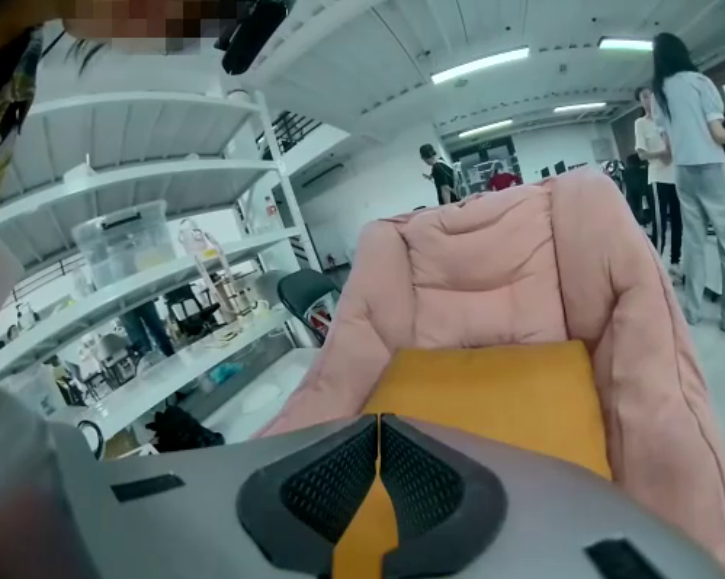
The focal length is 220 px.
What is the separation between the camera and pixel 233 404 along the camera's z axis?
1.231 metres

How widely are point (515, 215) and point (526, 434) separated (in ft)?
1.408

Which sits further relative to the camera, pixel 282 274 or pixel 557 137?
pixel 557 137

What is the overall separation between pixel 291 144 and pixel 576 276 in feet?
17.220

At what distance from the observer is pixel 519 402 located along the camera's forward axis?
22.4 cm

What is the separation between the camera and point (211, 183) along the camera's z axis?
41.41 inches

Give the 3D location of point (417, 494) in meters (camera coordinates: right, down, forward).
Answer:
(0.022, 0.086, 0.069)

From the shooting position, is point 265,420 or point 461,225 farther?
point 265,420

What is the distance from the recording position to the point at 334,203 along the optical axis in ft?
17.050

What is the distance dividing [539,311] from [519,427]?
0.888 ft

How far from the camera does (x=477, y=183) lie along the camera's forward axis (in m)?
5.261

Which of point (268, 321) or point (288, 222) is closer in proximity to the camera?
point (268, 321)

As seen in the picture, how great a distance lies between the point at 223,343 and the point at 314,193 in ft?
16.869

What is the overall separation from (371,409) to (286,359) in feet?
4.940

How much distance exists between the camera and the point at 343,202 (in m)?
5.098

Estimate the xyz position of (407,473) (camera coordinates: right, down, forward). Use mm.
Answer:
(19, 82, 78)

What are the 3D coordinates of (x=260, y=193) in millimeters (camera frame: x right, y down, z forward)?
(-729, -688, 1459)

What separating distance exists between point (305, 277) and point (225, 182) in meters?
0.749

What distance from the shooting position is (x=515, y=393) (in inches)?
9.46

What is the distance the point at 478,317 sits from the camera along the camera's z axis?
451mm

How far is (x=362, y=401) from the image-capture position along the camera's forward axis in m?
0.382

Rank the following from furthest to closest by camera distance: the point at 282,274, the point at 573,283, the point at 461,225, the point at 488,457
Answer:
the point at 282,274 → the point at 461,225 → the point at 573,283 → the point at 488,457

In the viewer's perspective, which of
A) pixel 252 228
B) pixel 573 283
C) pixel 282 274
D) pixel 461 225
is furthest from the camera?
pixel 252 228
